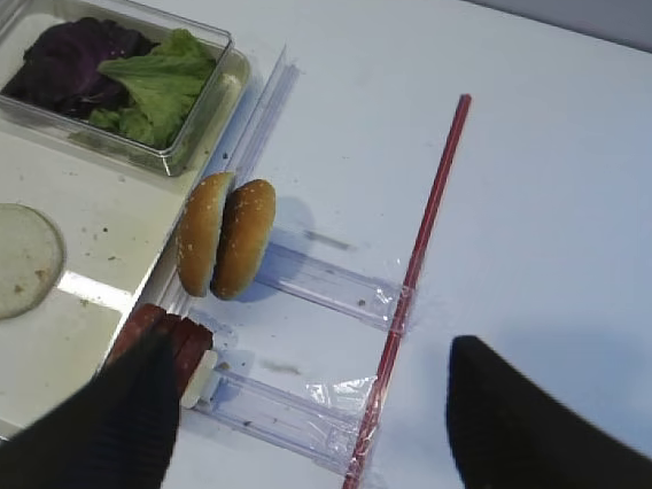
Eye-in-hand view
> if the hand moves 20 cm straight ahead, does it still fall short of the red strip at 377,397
Yes.
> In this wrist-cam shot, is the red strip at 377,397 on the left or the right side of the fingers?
right
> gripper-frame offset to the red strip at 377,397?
Right 5.0 cm / down 20.3 cm / forward 24.4 cm.
